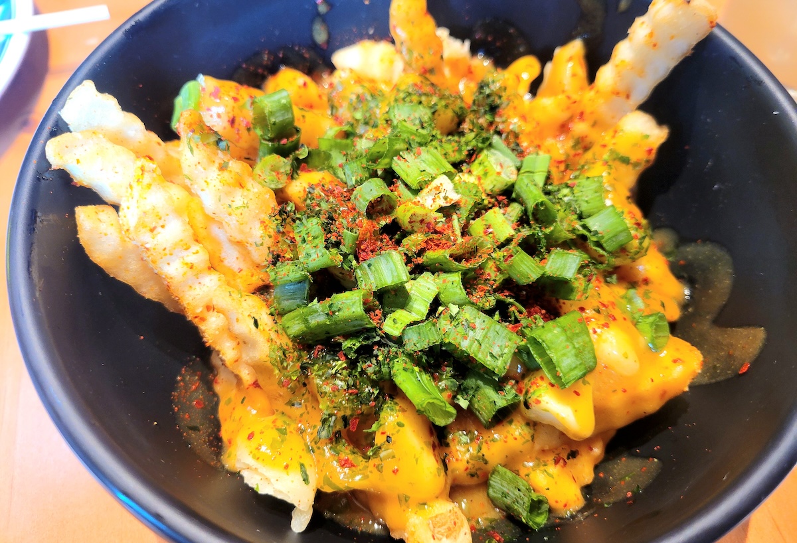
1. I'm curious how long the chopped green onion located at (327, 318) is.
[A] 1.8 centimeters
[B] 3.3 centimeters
A
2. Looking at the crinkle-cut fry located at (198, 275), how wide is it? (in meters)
0.010 meters
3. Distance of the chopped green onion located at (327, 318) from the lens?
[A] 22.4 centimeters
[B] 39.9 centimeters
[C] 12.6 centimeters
C
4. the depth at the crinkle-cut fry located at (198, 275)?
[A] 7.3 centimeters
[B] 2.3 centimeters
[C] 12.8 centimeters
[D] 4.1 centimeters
C
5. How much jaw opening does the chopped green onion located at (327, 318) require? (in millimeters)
8 millimeters
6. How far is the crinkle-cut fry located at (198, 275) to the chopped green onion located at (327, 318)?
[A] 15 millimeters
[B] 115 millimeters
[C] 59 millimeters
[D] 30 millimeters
D
